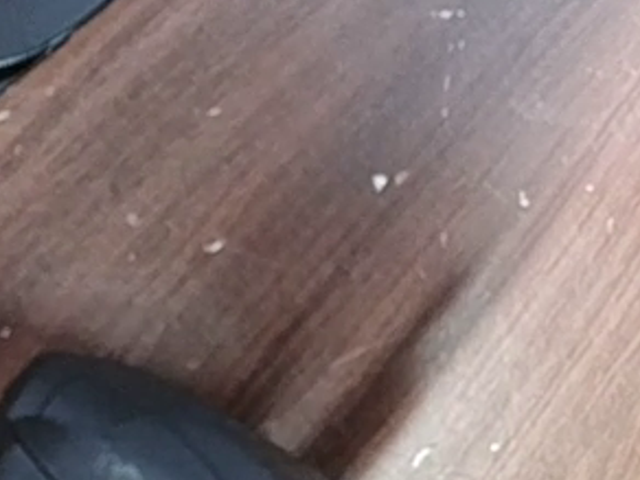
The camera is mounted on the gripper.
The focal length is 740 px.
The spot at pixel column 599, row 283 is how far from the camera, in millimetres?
194 mm
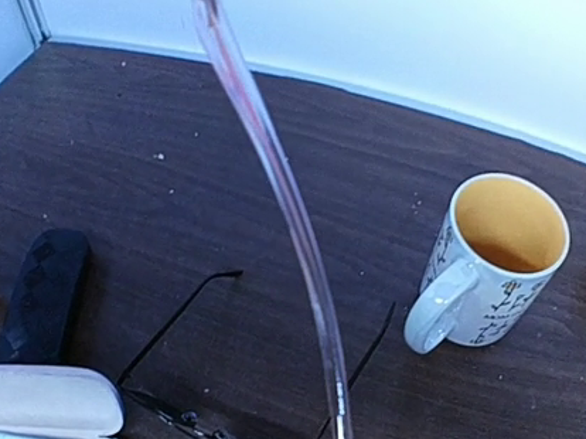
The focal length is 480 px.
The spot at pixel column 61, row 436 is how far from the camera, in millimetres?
318 mm
